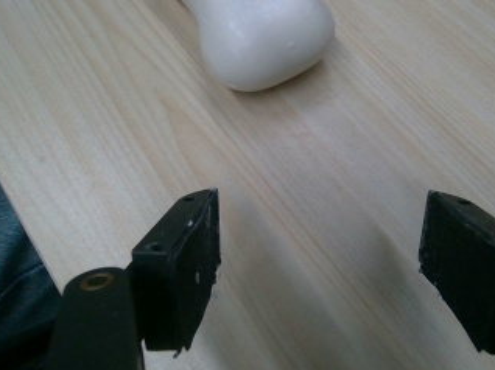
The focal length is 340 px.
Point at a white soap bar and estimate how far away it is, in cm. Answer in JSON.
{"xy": [266, 38], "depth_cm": 11.7}
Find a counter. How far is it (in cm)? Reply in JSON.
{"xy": [424, 117], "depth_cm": 14.2}
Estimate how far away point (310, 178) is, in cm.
13.3
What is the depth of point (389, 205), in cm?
13.0
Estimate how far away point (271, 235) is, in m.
0.127
